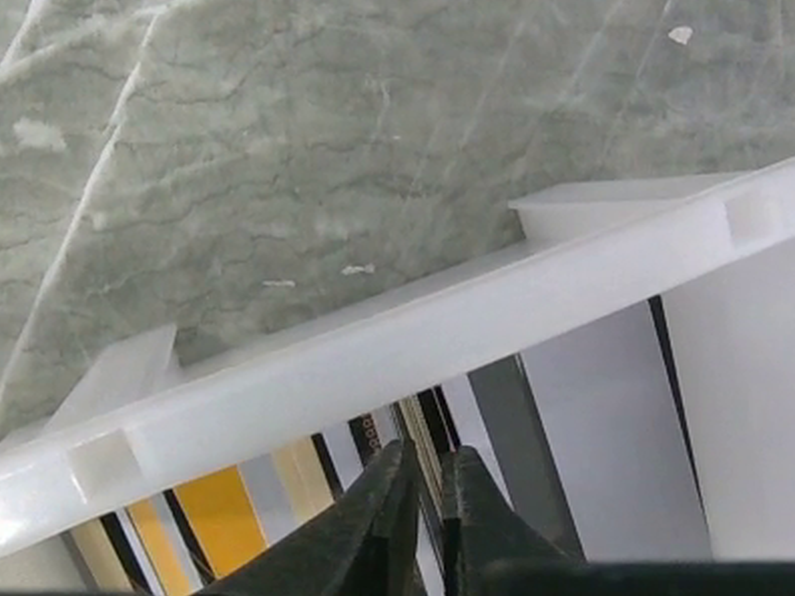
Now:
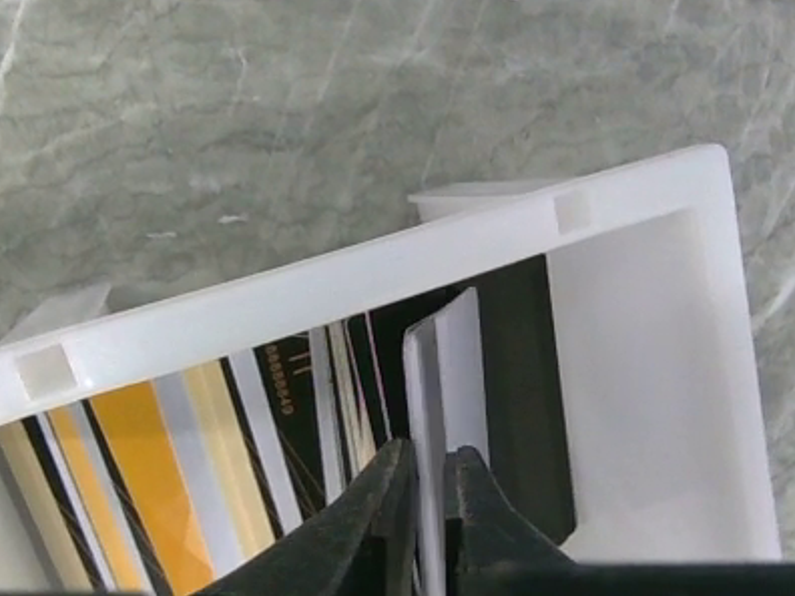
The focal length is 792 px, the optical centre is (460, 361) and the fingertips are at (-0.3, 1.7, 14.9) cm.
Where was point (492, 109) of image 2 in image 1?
[649, 163]
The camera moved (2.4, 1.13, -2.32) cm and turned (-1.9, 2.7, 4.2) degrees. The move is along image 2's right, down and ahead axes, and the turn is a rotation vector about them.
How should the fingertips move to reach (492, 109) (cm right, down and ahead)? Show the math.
Same point in image 1: (649, 163)
Lens distortion: small
Without the rotation = (649, 163) rotated by (1.9, -2.7, -4.2) degrees = (596, 125)
Disparity in x = 596 - 492 = 104 px
Pixels from centre = 596 - 460 = 136 px
Depth = (focal length · move right - pixels from centre · move ahead) / disparity = (792 · 2.4 - 136 · (-2.32)) / 104 = (1900.8 - (-315.52)) / 104 = 2216.32 / 104 = 21.3 cm
Right of the camera = (x - centre x) · depth / focal length = (492 - 460) · 21.3 / 792 = 0.9 cm
Down from the camera = (y - centre y) · depth / focal length = (109 - 361) · 21.3 / 792 = -6.8 cm
Offset = (right, down, depth) - fingertips = (0.9, -6.8, 21.3) - (-0.3, 1.7, 14.9) = (1.2, -8.5, 6.4) cm
Would the fingertips close on that exact spot? no
